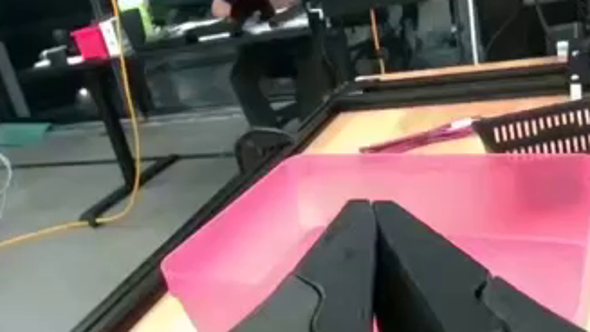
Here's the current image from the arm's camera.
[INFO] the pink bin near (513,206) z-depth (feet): 1.4
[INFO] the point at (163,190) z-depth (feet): 9.9
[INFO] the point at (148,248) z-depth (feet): 8.0
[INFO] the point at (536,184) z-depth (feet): 1.4
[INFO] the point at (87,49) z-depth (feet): 8.2
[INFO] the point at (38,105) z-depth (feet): 14.2
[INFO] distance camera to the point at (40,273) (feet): 8.0
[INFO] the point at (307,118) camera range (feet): 2.6
